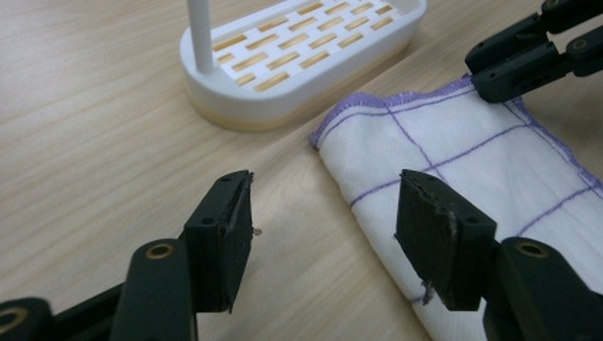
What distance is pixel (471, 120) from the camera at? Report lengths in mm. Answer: 173 millimetres or so.
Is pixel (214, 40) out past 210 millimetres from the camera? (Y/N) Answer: N
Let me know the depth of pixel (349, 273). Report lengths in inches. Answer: The depth is 5.1 inches.
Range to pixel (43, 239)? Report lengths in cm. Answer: Around 11.7 centimetres.
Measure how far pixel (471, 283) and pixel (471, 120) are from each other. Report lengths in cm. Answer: Approximately 12.8 centimetres.
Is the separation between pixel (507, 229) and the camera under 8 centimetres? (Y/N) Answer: N
